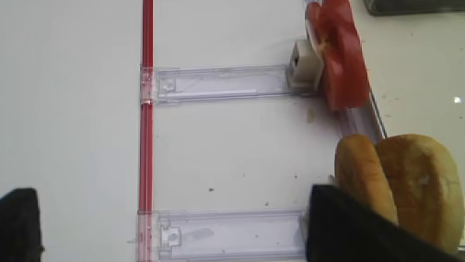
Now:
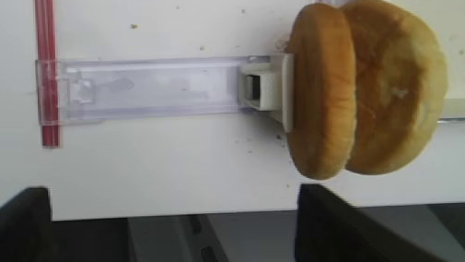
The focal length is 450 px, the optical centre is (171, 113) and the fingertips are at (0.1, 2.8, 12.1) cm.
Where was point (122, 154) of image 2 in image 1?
out of view
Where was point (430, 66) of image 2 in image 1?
[435, 151]
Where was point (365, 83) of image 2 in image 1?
[400, 192]
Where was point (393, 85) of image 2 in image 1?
[418, 178]
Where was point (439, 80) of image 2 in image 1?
[446, 158]
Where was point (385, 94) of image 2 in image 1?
[416, 189]
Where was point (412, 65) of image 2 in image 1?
[423, 157]
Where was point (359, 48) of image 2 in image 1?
[386, 169]
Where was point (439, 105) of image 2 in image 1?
[455, 176]
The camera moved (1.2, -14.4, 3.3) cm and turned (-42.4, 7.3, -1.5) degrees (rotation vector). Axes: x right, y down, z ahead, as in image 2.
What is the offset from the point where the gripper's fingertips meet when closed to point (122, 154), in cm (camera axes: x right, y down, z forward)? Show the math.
Match in image 1: out of view, so can't triangulate
Estimated depth ≈ 28.2 cm
Right of the camera = (x − centre x) × depth ÷ focal length = (122 − 171) × 28.2 ÷ 450 = -3.1 cm
Down from the camera = (y − centre y) × depth ÷ focal length = (154 − 113) × 28.2 ÷ 450 = 2.6 cm
Offset = (right, down, depth) − fingertips = (-3.1, 2.6, 28.2) − (0.1, 2.8, 12.1) = (-3.2, -0.2, 16.1) cm
Would the fingertips close on that exact spot? no
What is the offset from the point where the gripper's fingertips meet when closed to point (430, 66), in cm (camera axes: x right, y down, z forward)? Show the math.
Match in image 1: (435, 151)
Lens distortion: small
Without the rotation = (435, 151) rotated by (42.4, -7.3, 1.5) degrees = (416, -213)
Parallax in y = -213 − 66 = -279 px
Pixels from centre = -213 − 113 = -326 px
Depth = (focal length × move down − pixels from centre × move ahead) ÷ parallax = (450 × (-14.4) − (-326) × 3.3) ÷ (-279) = (-6480 − (-1075.8)) ÷ (-279) = -5404.2 ÷ (-279) = 19.4 cm
Right of the camera = (x − centre x) × depth ÷ focal length = (430 − 171) × 19.4 ÷ 450 = 11.2 cm
Down from the camera = (y − centre y) × depth ÷ focal length = (66 − 113) × 19.4 ÷ 450 = -2.0 cm
Offset = (right, down, depth) − fingertips = (11.2, -2.0, 19.4) − (0.1, 2.8, 12.1) = (11.1, -4.8, 7.3) cm
Would the fingertips close on that exact spot? no
